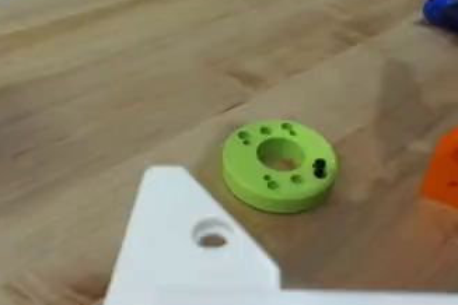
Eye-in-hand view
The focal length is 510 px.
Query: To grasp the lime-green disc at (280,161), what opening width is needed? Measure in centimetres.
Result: 8.6
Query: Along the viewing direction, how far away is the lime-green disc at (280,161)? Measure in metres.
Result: 0.410
